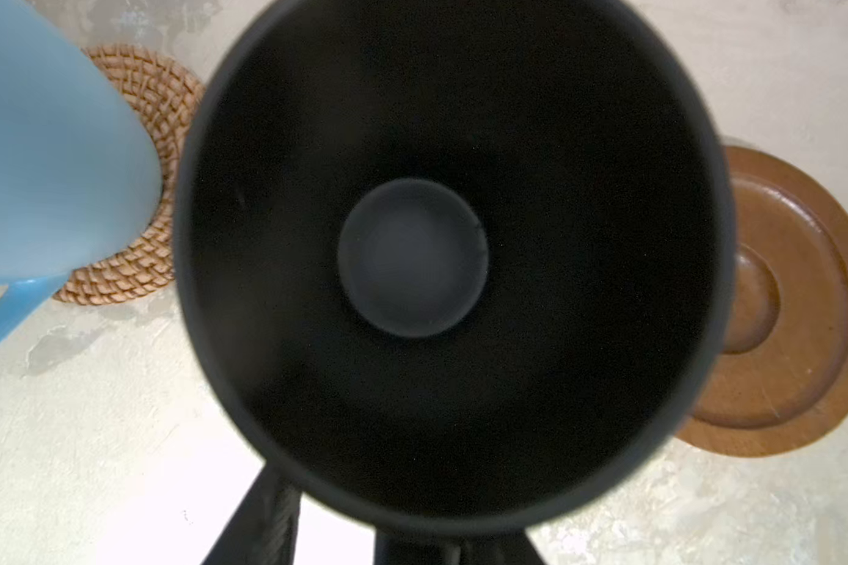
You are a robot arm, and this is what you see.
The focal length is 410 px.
* **tool tip to the brown wooden coaster at (796,302):** 17.8 centimetres
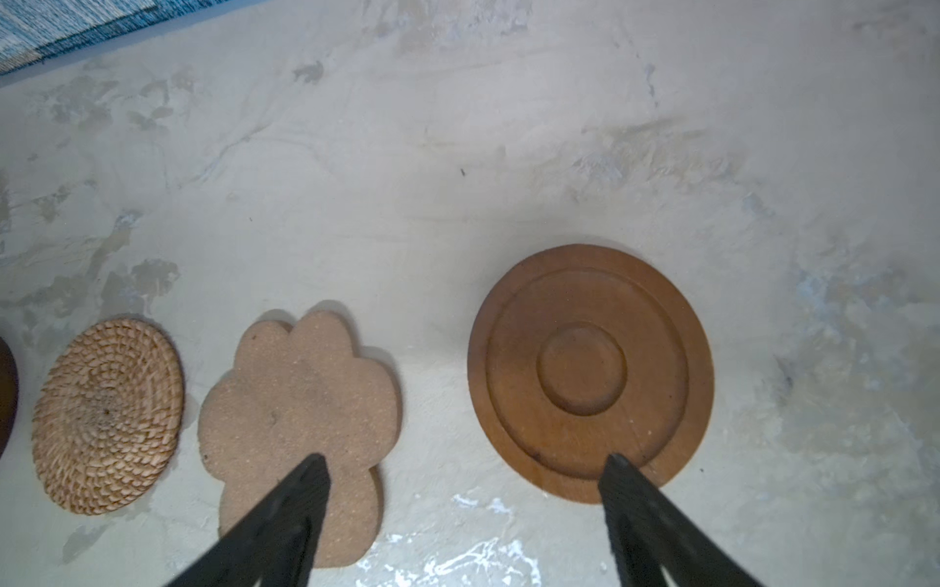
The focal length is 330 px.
* **tool tip to the rattan round at (106,414):** 24.5 centimetres
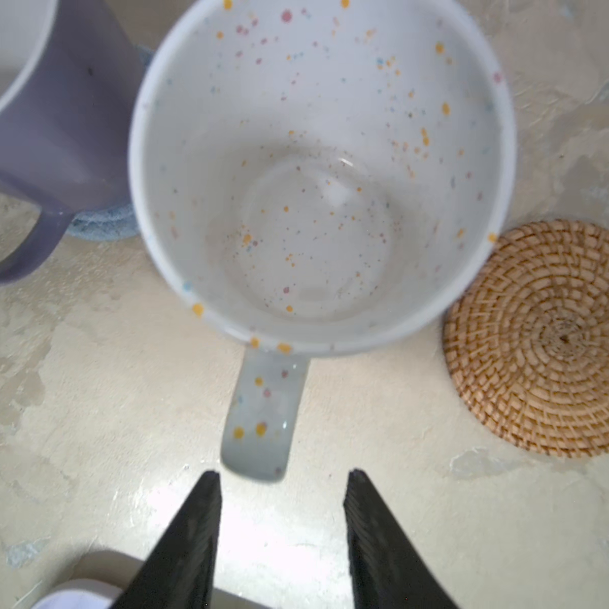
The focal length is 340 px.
* **tool tip to the rattan coaster at (561,338):** 15.9 centimetres
